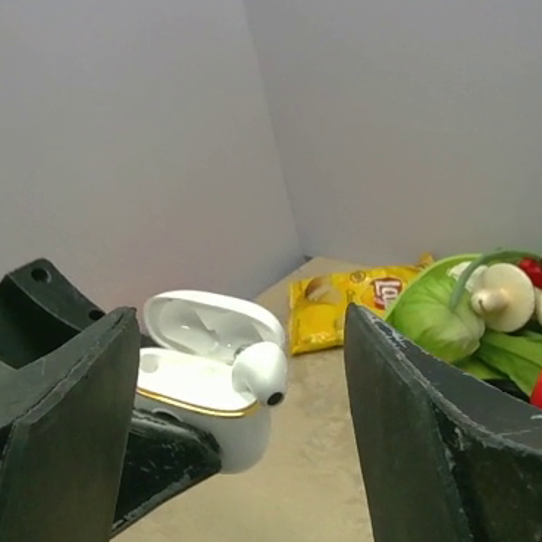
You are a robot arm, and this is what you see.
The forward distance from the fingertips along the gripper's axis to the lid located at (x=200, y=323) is 0.8 inches.
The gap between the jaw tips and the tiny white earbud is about 0.7 inches.
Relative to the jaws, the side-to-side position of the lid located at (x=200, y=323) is 0.5 inches left.
